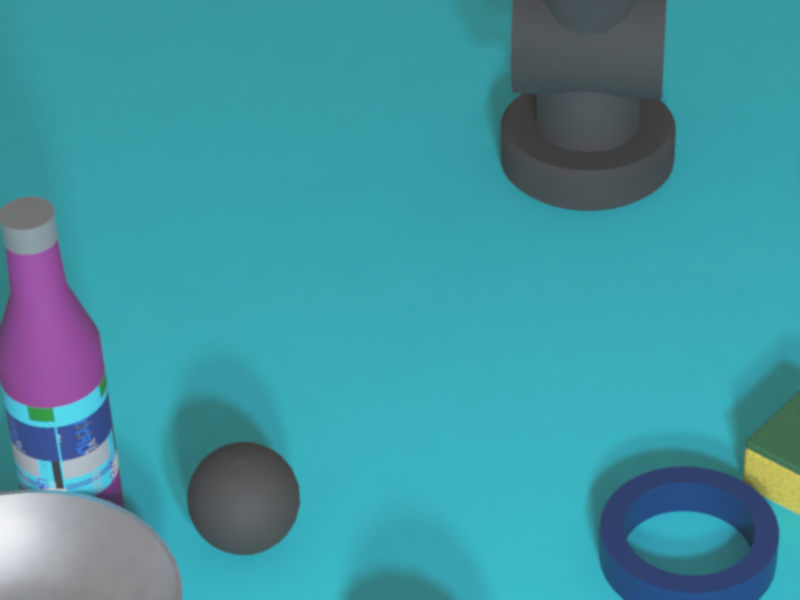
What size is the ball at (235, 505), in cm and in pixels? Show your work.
Actual size ≈ 6.6 cm
Edge pixels: (203, 538), (283, 458)
Size in the image = √((283 − 203)² + (538 − 458)²) = 113 px
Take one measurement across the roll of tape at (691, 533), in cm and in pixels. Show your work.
Actual size ≈ 10.3 cm
Edge pixels: (600, 533), (778, 533)
Size in the image = 778 − 600 = 178 px
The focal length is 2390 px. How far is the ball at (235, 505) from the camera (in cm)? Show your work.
Depth = focal length × actual size ÷ size in the image = 2390 × 6.6 ÷ 113 = 139.6 cm
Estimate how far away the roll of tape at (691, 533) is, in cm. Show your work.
Depth = focal length × actual size ÷ size in the image = 2390 × 10.3 ÷ 178 = 138.3 cm
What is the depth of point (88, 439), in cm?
137.5
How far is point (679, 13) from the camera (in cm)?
185.5
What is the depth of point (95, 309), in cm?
159.7
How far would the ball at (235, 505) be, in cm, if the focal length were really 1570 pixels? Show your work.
Depth = focal length × actual size ÷ size in the image = 1570 × 6.6 ÷ 113 = 91.7 cm
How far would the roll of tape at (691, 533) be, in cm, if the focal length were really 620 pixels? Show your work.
Depth = focal length × actual size ÷ size in the image = 620 × 10.3 ÷ 178 = 35.9 cm
